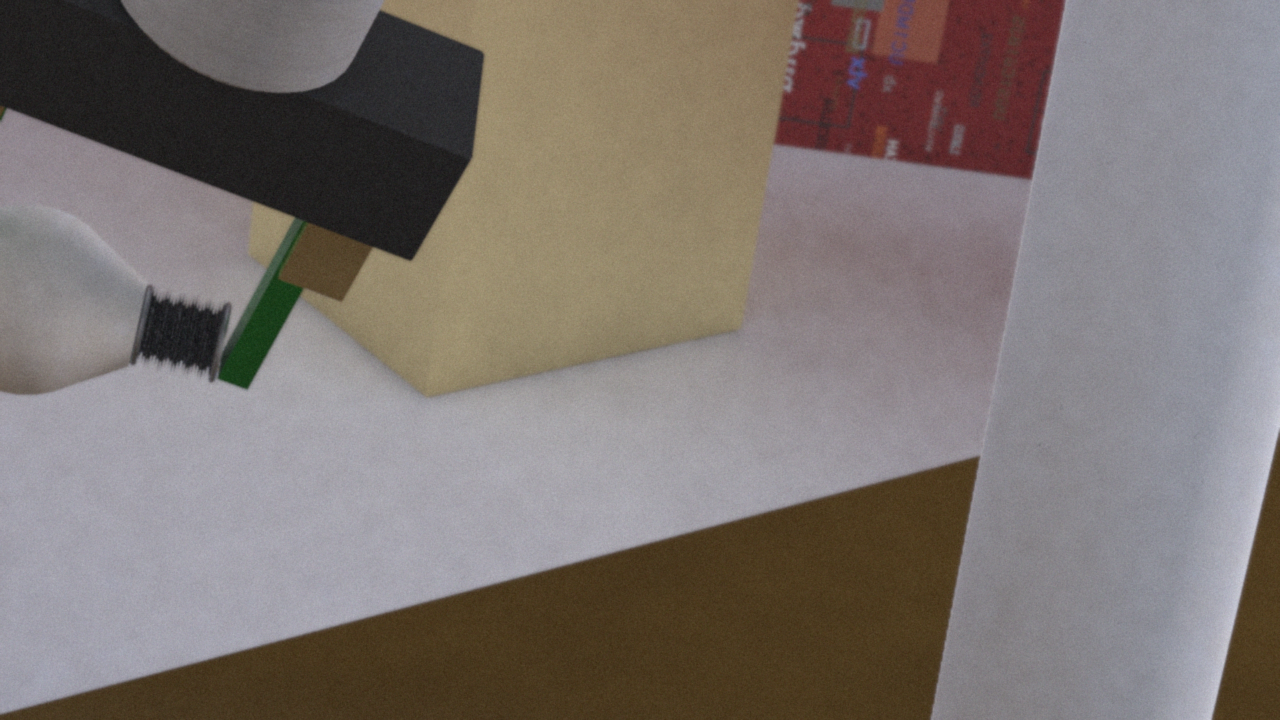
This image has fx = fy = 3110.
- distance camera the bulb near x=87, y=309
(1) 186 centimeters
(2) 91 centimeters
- (2) 91 centimeters
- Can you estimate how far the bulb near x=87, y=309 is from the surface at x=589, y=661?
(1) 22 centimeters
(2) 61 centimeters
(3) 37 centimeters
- (3) 37 centimeters
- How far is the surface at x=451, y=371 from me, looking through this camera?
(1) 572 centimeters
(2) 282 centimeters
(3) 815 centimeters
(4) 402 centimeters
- (2) 282 centimeters
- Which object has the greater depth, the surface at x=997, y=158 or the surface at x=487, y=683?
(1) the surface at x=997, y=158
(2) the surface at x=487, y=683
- (1) the surface at x=997, y=158
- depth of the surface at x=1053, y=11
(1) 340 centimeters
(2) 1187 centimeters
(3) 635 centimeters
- (1) 340 centimeters
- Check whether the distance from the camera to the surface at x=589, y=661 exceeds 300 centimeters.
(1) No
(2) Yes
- (1) No
